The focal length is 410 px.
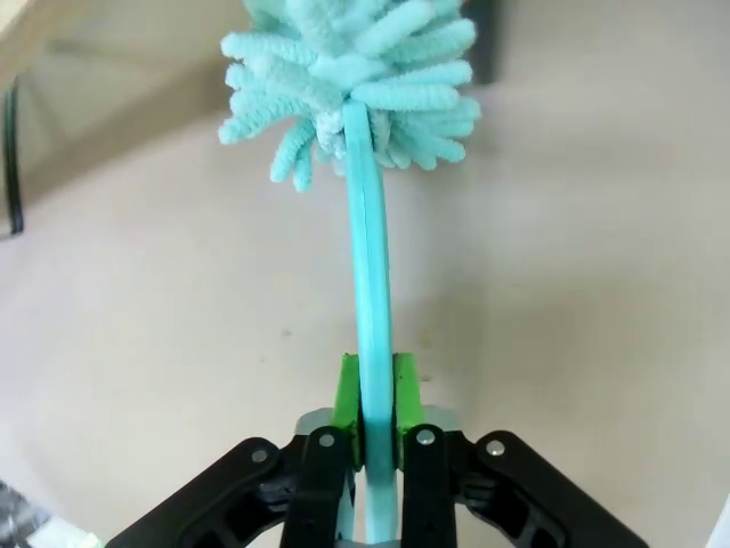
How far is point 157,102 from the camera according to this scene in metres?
0.219

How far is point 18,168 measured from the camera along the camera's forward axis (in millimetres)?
276

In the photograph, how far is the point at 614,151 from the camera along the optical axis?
0.160 m

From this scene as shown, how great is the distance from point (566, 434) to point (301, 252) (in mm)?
177

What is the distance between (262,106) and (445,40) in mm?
67

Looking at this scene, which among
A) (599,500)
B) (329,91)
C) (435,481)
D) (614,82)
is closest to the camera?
(435,481)

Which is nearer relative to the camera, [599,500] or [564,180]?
[564,180]

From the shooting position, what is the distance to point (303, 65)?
4.66 inches

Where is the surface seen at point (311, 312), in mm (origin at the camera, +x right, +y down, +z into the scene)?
(-28, 17, 222)

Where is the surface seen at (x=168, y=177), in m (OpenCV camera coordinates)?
(-0.121, -0.064, 0.228)

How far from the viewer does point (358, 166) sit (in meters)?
0.116

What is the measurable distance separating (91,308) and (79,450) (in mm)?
192

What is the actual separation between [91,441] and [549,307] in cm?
41.3

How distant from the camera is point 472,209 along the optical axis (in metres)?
0.186

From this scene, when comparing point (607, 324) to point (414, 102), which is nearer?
point (414, 102)

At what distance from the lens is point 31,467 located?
0.410 m

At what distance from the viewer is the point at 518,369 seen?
19.8 cm

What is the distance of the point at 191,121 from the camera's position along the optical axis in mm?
216

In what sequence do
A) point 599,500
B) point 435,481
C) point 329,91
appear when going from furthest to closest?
point 599,500 → point 329,91 → point 435,481

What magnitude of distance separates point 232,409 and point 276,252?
0.114m

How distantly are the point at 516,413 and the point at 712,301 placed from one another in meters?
0.125

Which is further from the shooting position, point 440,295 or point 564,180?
point 440,295

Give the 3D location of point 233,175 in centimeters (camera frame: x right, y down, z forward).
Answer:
(-7.3, -5.9, 21.6)
